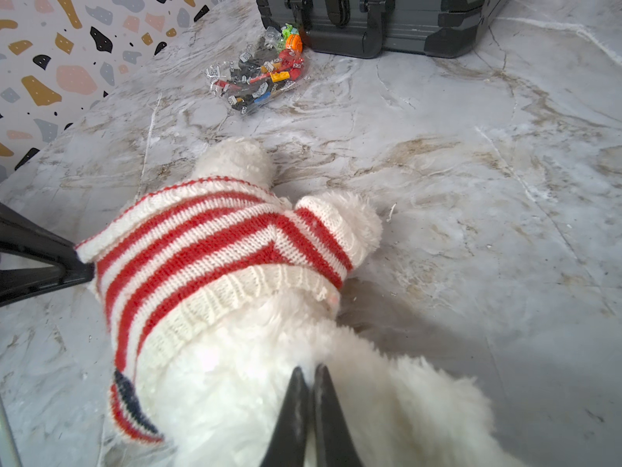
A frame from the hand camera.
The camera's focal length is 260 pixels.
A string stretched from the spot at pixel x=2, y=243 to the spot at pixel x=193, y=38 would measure 22.7 inches.
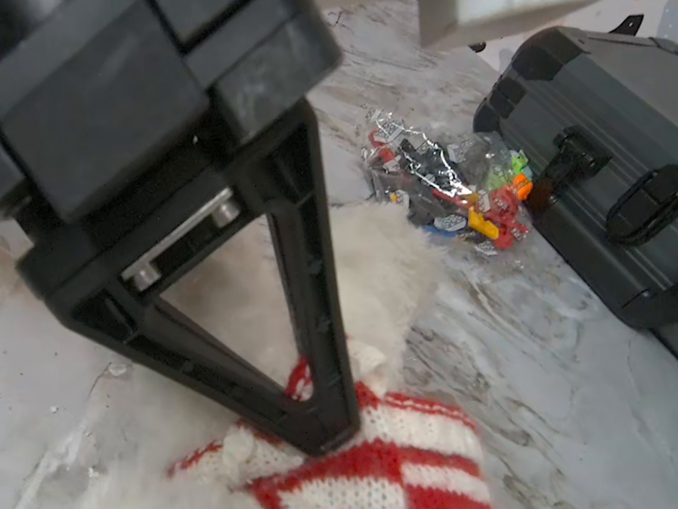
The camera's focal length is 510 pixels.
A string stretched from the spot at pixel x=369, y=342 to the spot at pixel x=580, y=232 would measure 13.9 inches.
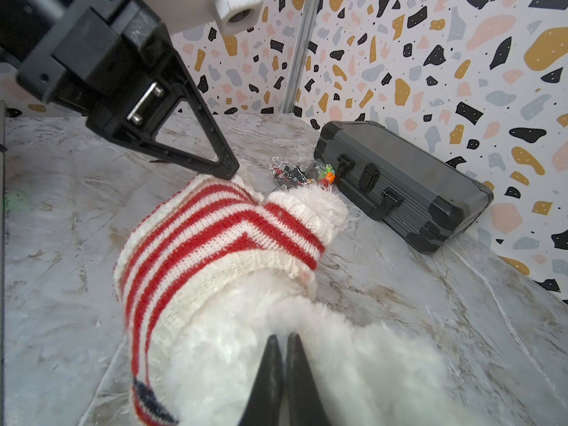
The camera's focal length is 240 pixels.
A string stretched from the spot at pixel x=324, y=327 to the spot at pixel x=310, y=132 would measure 28.0 inches.
